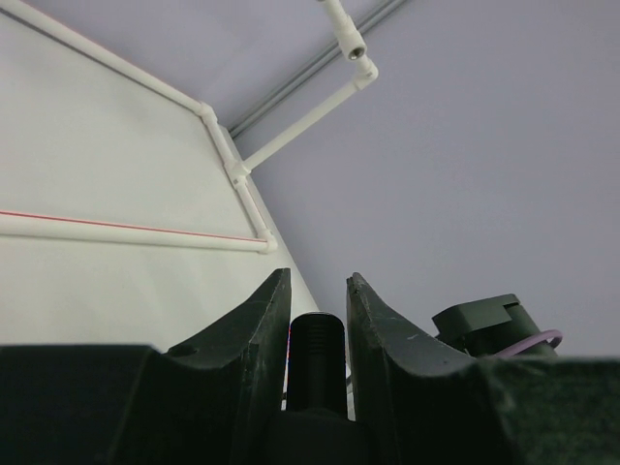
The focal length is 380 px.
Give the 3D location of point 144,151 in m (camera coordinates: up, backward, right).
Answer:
(0.140, -0.647, -0.292)

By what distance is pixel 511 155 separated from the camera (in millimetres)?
796

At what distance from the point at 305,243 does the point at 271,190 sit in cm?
17.8

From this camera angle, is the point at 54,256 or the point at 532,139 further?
the point at 532,139

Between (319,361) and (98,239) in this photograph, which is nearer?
(319,361)

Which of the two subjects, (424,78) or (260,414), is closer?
(260,414)

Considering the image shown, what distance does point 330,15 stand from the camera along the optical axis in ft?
1.843

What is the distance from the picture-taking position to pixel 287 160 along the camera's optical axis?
3.327 feet

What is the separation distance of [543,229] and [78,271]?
2.636 feet

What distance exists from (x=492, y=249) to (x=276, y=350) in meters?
0.792

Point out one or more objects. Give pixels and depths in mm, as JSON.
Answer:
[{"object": "short stubby black faucet cylinder", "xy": [317, 354], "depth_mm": 127}]

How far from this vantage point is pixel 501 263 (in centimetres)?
78.6

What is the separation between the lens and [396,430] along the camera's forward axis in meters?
0.061

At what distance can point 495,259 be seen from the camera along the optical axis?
0.791 metres

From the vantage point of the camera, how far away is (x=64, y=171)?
0.474 m

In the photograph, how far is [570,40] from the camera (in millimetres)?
766

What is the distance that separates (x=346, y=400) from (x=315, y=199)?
2.825ft

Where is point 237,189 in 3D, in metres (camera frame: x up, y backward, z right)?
(0.099, -0.861, -0.175)
